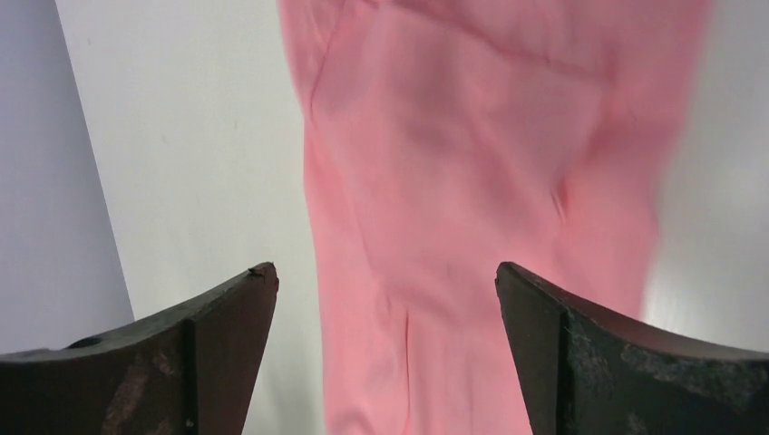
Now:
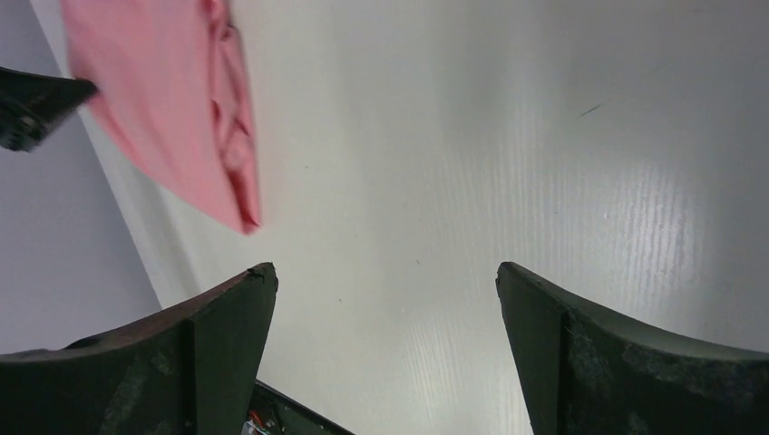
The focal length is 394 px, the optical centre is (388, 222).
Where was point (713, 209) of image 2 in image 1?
out of view
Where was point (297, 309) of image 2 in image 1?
out of view
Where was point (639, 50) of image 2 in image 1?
out of view
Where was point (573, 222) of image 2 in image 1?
out of view
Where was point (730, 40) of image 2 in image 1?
out of view
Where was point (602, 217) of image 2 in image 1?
out of view
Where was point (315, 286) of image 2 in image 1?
out of view
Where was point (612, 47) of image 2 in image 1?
out of view
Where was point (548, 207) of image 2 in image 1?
out of view
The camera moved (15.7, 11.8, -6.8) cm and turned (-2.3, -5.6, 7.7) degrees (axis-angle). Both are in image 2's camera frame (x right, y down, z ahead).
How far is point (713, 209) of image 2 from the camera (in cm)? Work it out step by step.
Match in image 1: out of view, so can't triangulate
Estimated depth ~ 18.5 cm
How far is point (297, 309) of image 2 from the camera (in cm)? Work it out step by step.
Match in image 1: out of view, so can't triangulate
Estimated depth ~ 45.1 cm
